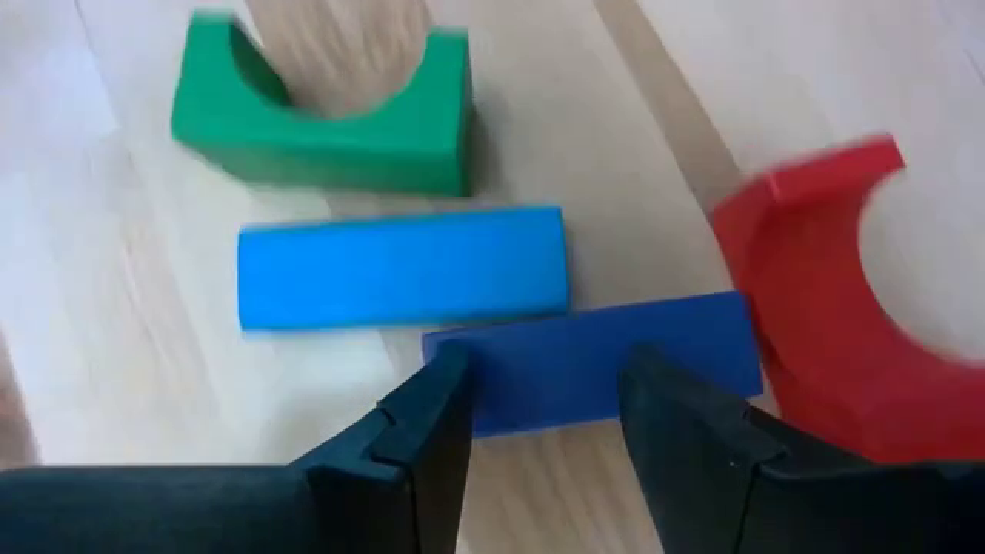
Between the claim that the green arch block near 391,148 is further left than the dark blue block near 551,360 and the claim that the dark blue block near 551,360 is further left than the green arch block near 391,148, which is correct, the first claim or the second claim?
The first claim
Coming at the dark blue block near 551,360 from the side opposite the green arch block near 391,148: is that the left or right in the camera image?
Right
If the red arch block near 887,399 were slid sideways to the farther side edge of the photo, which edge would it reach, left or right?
Left
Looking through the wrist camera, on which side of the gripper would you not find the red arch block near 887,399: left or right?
Left
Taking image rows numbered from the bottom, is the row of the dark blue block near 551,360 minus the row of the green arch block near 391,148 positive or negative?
Negative
